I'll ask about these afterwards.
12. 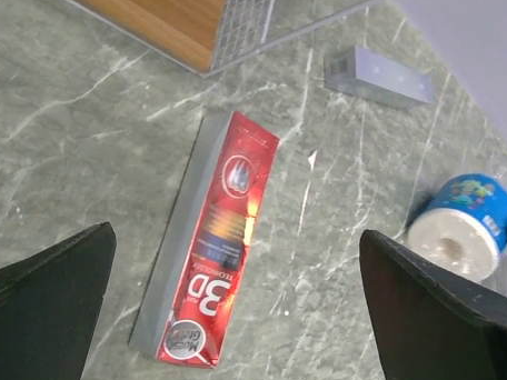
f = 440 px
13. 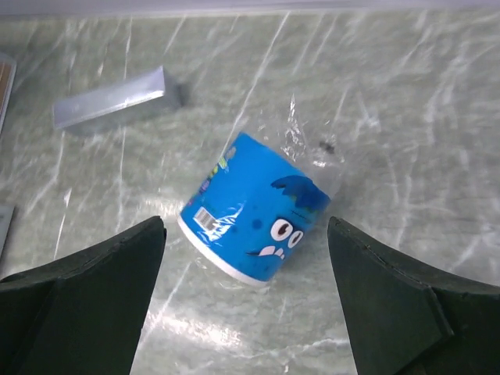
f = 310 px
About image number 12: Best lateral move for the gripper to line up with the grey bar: right.
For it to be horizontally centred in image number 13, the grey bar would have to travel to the right.
